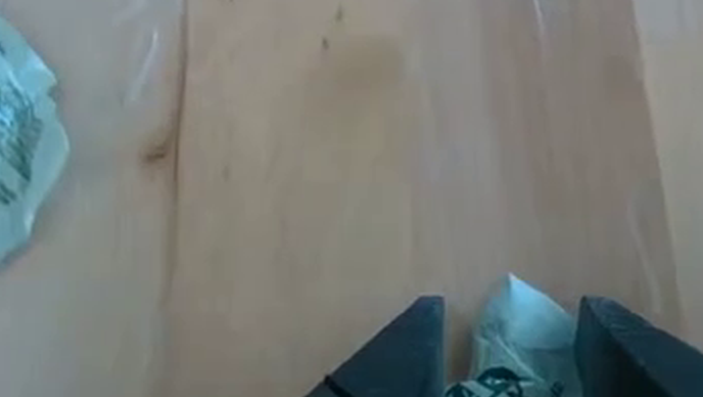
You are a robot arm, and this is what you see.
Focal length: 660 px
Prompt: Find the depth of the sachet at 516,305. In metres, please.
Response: I'd estimate 0.095 metres.

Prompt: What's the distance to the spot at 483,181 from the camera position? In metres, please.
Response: Looks like 0.102 metres.

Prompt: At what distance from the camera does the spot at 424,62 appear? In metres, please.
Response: It's roughly 0.109 metres from the lens.

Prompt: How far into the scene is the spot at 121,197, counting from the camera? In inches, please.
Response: Its depth is about 4.7 inches.

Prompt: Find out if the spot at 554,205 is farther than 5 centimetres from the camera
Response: Yes

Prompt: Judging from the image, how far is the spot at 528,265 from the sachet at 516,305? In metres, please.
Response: Roughly 0.007 metres.

